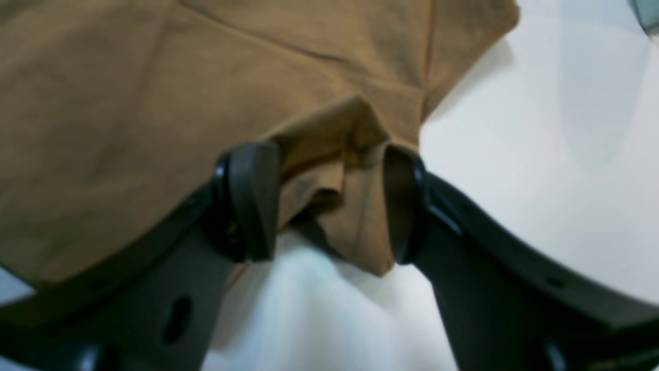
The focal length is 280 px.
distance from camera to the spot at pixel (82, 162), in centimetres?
It's roughly 14.2cm from the lens.

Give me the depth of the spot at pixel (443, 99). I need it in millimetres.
Somewhere near 222mm.

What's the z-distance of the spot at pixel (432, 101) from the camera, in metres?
0.218m.

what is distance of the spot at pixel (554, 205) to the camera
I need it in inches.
That's 9.2in.

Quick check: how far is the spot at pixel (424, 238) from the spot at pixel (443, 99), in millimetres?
It comes to 172mm.

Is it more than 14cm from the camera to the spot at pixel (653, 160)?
yes

